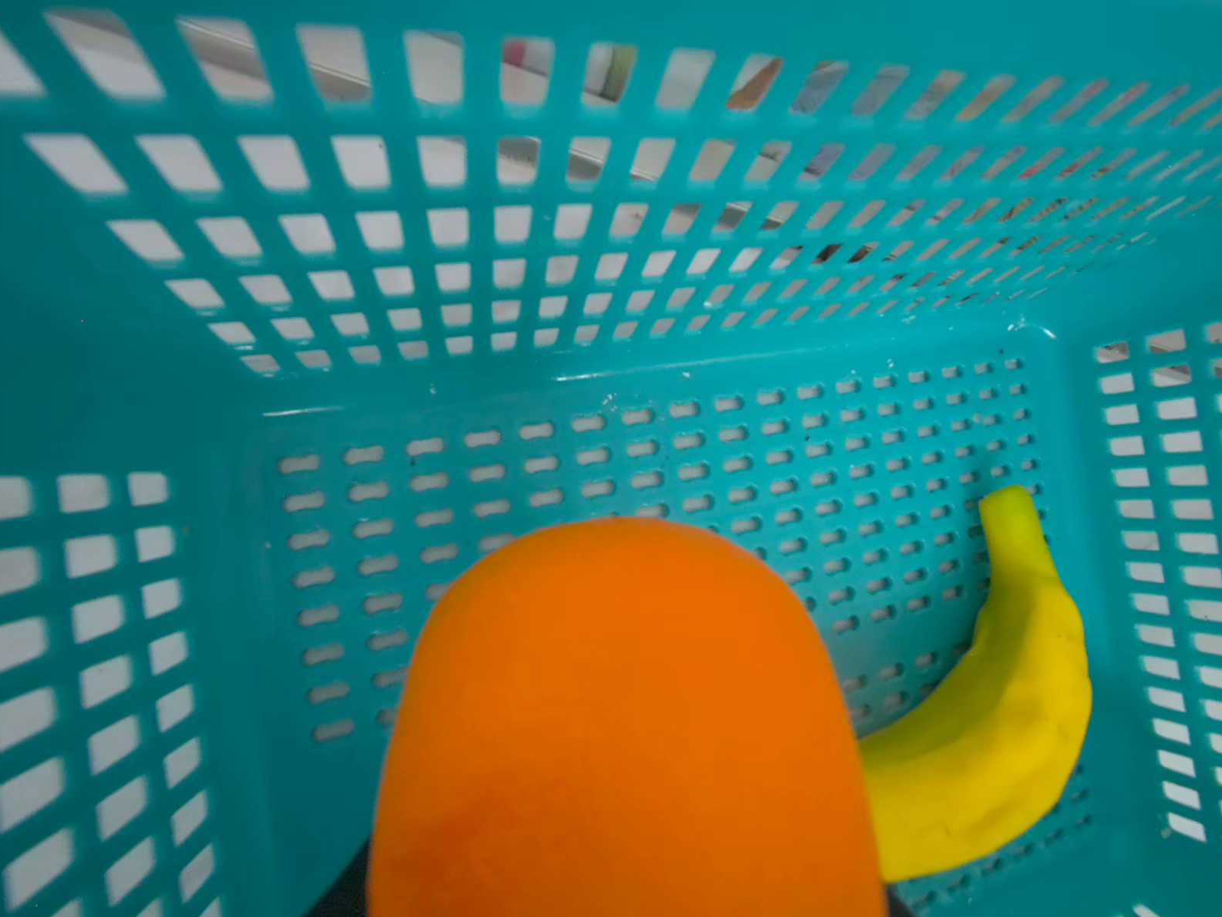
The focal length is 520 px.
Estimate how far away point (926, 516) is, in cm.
17.8
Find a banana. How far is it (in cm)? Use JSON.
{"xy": [970, 765], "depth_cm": 14.2}
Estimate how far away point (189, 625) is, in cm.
11.2
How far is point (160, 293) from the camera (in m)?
0.085
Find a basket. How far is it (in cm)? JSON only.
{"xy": [347, 292], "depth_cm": 9.9}
